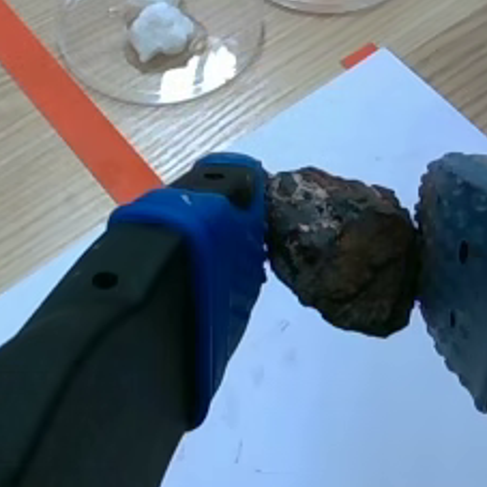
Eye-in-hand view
### Would a gripper nudging the dark rock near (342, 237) straight to the image's vertical midline push it right or left?
Left.

### Where would you grab the dark rock, its right or left side, to pull it in toward the middle of the image?
Left.

